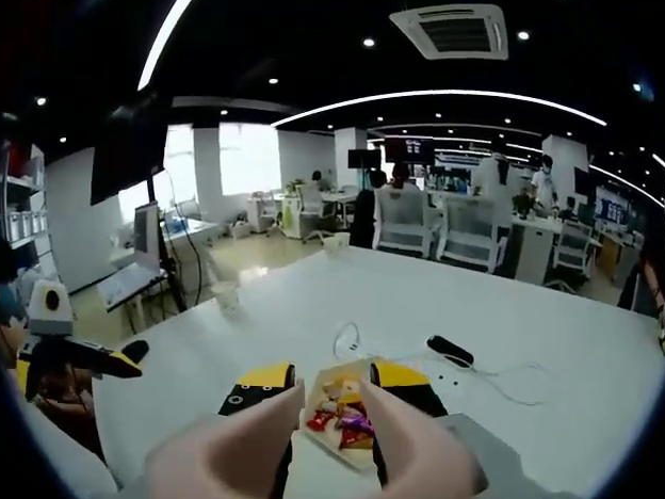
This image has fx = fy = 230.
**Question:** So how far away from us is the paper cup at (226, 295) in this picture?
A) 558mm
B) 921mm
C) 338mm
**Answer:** A

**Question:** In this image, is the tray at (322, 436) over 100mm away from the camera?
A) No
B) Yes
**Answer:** B

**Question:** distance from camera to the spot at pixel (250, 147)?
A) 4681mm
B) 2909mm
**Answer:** A

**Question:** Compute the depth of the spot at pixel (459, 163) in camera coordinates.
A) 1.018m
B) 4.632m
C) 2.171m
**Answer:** B

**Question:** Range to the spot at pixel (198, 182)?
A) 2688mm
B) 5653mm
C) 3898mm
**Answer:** C

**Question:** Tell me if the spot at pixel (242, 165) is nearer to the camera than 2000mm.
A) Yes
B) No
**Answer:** B

